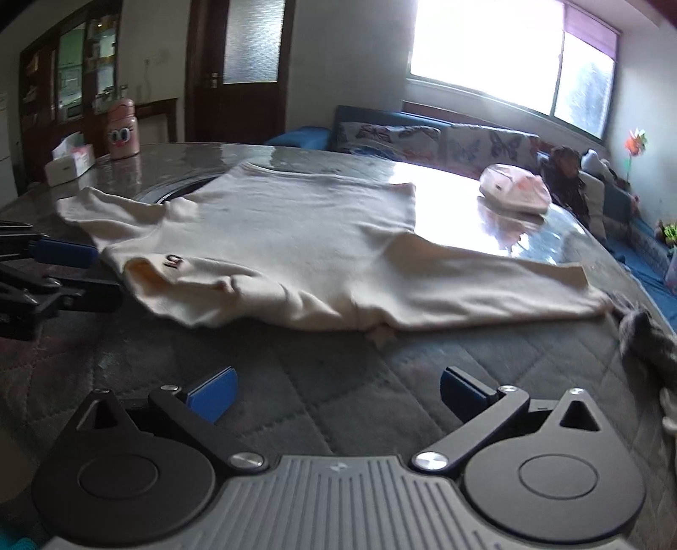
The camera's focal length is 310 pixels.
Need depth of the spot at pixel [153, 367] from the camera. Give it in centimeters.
It's roughly 15.7 centimeters from the lens.
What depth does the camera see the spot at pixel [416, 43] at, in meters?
The depth is 1.982 meters.
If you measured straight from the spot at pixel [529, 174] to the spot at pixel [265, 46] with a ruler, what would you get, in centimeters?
That's roughly 242.8 centimeters.
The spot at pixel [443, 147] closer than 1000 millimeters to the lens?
No
